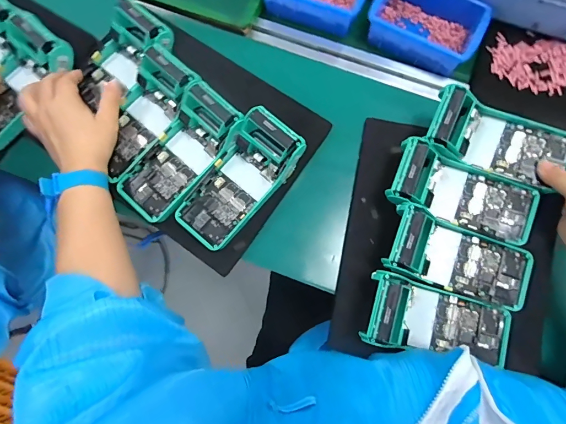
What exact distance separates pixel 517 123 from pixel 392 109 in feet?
0.50

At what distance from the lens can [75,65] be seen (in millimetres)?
475

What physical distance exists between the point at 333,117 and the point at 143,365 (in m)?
0.37

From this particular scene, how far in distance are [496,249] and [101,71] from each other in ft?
1.83

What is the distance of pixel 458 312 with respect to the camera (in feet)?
1.31

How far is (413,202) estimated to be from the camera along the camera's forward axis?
38.8cm

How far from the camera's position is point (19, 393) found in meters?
0.27

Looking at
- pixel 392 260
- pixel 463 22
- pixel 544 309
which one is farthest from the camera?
pixel 463 22

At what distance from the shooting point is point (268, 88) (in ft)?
1.60

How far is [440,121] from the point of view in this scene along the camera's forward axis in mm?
391

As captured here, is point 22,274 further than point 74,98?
Yes

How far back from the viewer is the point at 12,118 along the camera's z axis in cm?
46.8

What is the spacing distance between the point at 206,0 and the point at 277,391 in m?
0.52

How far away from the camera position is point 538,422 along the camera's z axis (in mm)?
230

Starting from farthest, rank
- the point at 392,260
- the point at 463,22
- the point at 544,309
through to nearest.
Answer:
the point at 463,22 > the point at 544,309 > the point at 392,260

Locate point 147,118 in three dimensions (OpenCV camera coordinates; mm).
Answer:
(-178, -124, 463)

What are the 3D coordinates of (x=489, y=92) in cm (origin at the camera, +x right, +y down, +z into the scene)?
(29.0, -16.8, 47.9)

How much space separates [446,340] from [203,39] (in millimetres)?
506

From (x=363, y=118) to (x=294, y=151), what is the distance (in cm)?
13.5

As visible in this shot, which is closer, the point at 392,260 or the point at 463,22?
the point at 392,260

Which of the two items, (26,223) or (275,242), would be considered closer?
(275,242)

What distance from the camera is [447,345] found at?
389 millimetres

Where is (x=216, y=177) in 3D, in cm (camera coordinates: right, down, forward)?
(-8.4, -4.4, 44.5)
